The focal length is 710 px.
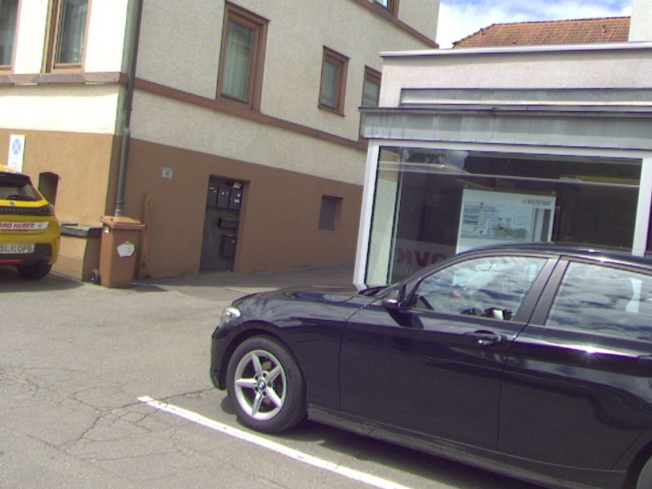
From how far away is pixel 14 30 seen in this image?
12495mm

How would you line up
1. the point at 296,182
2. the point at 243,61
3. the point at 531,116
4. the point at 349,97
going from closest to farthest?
the point at 531,116 → the point at 243,61 → the point at 296,182 → the point at 349,97

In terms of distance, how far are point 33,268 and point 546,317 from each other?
7891 mm

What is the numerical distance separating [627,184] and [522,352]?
29.0 ft

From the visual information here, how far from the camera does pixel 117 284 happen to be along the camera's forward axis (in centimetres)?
991

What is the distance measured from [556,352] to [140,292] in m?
7.14

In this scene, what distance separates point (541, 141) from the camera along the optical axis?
588 cm

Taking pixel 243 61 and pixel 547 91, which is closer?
pixel 547 91

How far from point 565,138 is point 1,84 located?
381 inches

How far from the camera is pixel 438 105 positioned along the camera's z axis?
725 centimetres

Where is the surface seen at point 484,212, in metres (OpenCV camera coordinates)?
(1.49, -0.29, 6.59)

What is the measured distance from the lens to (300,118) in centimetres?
1350

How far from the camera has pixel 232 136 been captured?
1209cm

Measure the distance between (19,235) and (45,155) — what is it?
2552mm

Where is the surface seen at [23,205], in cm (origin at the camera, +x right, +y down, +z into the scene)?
(-371, -46, 900)

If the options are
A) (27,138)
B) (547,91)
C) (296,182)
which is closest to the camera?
(547,91)

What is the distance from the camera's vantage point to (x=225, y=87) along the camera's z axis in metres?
12.4

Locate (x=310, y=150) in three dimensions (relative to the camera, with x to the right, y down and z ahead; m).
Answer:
(-0.30, -1.76, 13.83)

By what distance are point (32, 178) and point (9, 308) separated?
12.5 feet

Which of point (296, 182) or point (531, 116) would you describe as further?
point (296, 182)

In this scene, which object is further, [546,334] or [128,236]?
[128,236]

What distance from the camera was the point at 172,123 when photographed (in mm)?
11059

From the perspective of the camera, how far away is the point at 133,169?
1053 centimetres
